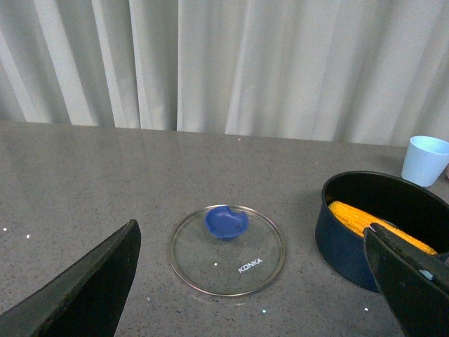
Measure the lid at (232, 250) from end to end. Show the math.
Actual span ≈ 16.6 cm
Edge pixels: (169, 248), (284, 253)
Apparent span = sqrt((284 - 169)^2 + (253 - 248)^2) = 115 px
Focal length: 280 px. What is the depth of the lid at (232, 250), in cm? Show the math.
Distance = focal length * actual span / apparent span = 280 * 16.6 / 115 = 40.4 cm
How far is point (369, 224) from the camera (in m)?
0.36
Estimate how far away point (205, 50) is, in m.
0.62
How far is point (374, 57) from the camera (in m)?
0.62
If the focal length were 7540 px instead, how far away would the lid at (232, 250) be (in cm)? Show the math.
Distance = focal length * actual span / apparent span = 7540 * 16.6 / 115 = 1088.4 cm
